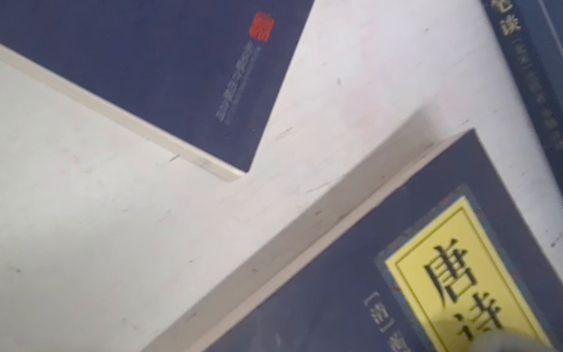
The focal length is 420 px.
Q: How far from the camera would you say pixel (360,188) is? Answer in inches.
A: 5.1 in.
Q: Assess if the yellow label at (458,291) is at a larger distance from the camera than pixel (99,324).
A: Yes.
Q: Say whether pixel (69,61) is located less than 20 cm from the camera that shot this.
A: Yes.
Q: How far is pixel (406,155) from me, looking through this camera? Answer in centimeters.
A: 13.8 cm.
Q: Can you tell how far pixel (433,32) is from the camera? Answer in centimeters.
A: 14.9 cm.
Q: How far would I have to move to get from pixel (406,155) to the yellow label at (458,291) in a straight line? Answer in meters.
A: 0.038 m.
